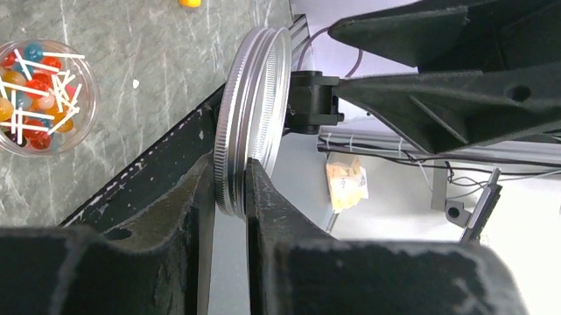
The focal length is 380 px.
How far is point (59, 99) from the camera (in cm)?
27.9
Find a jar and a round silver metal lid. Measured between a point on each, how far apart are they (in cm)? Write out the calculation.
Jar: pixel (7, 73), depth ≈ 24.7 cm
Round silver metal lid: pixel (257, 84), depth ≈ 14.5 cm
Offset in the image plane ≈ 16.3 cm
Depth offset = 24.7 - 14.5 = 10.2 cm
Straight-line distance = √(offset in the image plane² + depth offset²) = √(16.3² + 10.2²) = 19.2 cm
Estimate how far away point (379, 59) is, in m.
0.773
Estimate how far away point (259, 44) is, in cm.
15.3
